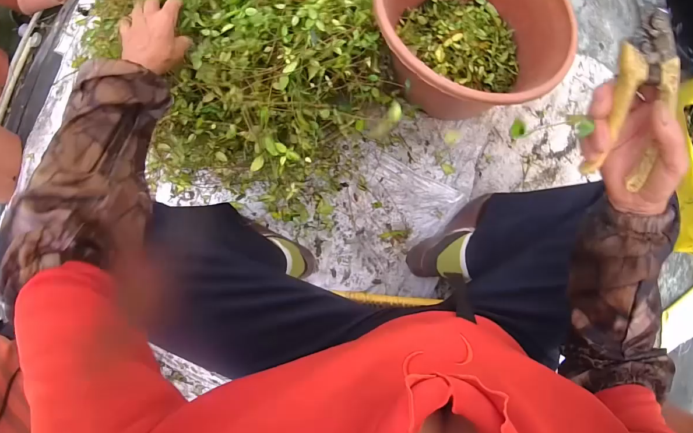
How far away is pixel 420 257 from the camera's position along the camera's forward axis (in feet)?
1.940

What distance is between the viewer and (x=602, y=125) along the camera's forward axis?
7.39 inches

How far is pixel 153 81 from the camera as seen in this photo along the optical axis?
0.284 metres

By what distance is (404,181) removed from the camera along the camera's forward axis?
653mm

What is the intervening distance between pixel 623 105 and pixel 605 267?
5.88 inches

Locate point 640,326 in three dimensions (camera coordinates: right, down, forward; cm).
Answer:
(28.1, 11.3, 24.6)

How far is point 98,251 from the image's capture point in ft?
0.739

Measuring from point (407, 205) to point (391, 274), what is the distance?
5.30 inches

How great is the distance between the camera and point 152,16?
32.0 cm

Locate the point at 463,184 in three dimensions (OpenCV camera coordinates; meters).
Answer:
(0.220, -0.059, 0.648)

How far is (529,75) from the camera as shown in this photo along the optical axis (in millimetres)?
500

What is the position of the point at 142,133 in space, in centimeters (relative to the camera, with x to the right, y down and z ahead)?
(-21.1, -8.2, 31.9)

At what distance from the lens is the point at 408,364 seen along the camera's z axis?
27.5 centimetres

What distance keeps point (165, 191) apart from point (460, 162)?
23.88 inches

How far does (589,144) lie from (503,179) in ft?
1.545

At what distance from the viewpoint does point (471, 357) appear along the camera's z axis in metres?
0.286
